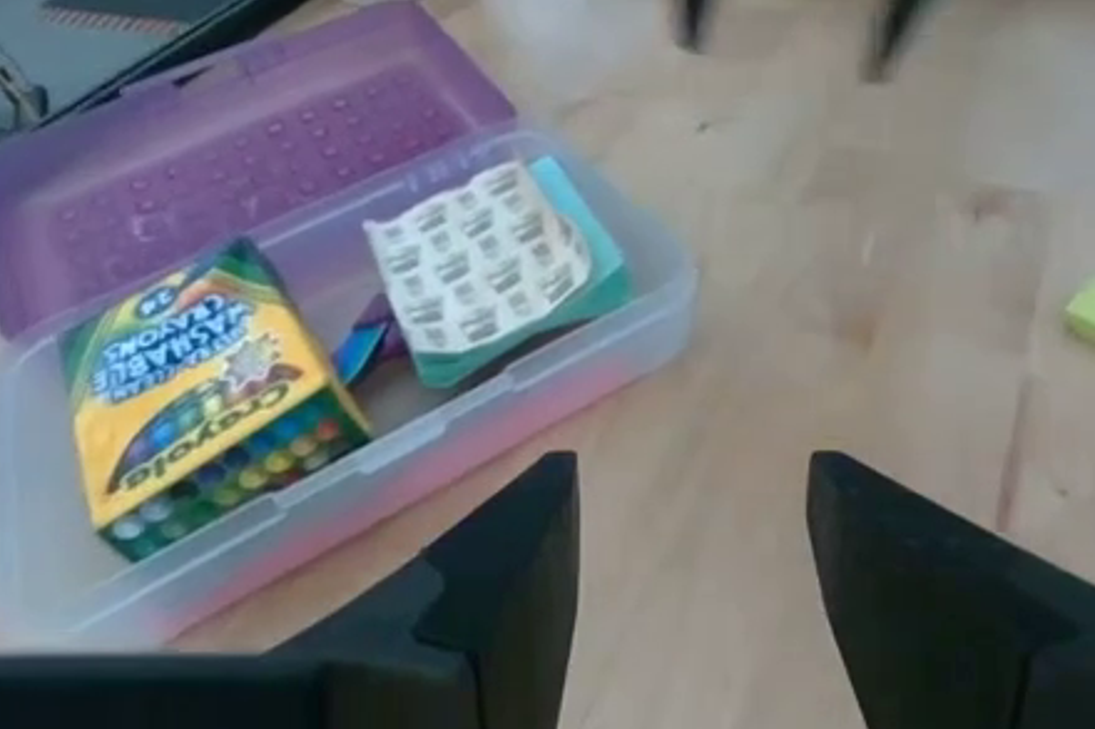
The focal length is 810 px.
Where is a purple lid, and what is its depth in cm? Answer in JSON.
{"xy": [110, 192], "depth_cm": 37.5}
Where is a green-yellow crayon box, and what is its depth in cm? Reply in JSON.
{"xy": [215, 409], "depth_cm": 23.5}
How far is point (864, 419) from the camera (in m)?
0.251
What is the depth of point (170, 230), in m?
0.359
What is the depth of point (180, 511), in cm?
22.3
